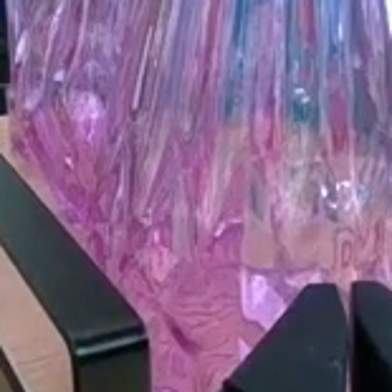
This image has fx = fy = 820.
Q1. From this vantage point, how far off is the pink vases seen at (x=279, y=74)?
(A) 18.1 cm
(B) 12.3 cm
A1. (B) 12.3 cm

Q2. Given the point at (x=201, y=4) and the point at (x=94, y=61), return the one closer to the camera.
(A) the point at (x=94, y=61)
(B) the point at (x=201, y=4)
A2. (B) the point at (x=201, y=4)

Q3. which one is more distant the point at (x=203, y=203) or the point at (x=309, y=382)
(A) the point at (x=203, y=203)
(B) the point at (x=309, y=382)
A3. (A) the point at (x=203, y=203)

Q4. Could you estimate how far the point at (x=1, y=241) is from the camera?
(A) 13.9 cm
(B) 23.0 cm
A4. (A) 13.9 cm

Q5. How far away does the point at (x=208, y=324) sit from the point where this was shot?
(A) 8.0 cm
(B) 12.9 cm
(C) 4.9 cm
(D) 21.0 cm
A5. (B) 12.9 cm

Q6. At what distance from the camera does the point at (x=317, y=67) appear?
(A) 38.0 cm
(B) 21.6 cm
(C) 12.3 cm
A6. (C) 12.3 cm

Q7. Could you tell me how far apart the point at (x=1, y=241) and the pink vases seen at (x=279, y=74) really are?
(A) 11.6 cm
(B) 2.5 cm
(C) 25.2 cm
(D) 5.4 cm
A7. (D) 5.4 cm

